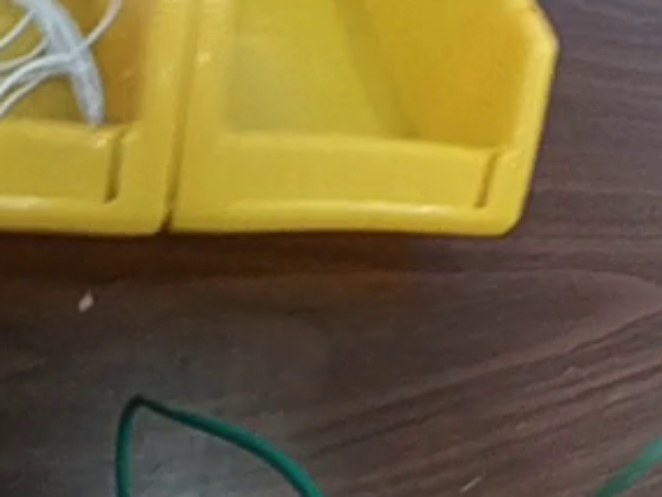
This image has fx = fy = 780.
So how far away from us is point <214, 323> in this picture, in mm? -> It's roughly 232 mm from the lens.
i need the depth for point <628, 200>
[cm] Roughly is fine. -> Roughly 35 cm from the viewpoint.
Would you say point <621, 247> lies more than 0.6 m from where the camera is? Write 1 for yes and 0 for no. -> 0
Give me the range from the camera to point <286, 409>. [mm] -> Somewhere near 227 mm.
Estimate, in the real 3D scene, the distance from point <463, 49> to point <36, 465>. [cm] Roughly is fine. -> The distance is about 20 cm.
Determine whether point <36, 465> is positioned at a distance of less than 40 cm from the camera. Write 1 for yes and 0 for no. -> 1
